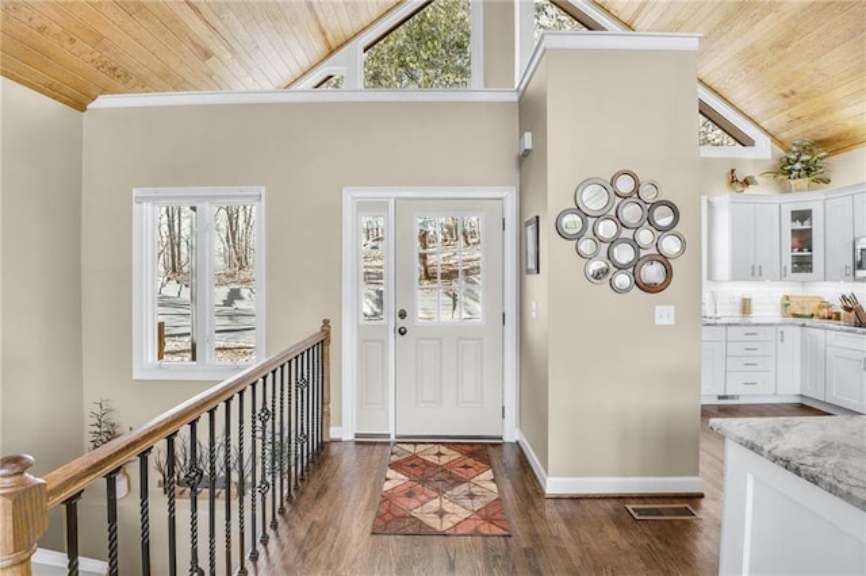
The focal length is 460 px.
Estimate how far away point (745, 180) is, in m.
4.97
